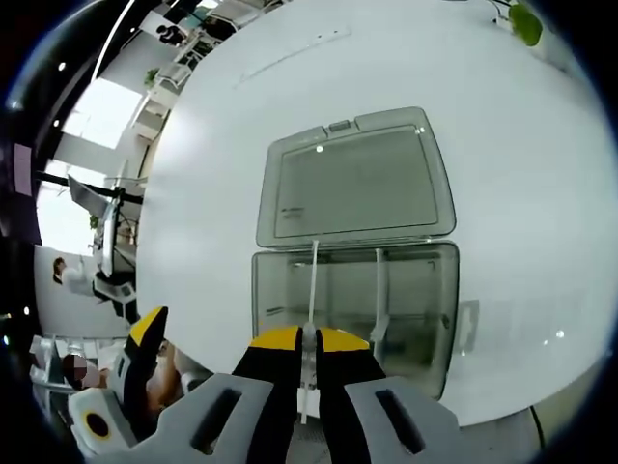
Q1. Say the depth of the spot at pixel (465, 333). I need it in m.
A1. The depth is 0.090 m.

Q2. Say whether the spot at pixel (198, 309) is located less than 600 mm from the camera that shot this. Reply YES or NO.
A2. YES

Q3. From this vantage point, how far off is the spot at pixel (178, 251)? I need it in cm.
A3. Maybe 33.3 cm.

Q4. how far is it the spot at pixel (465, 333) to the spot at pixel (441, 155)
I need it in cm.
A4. Somewhere around 15.1 cm.

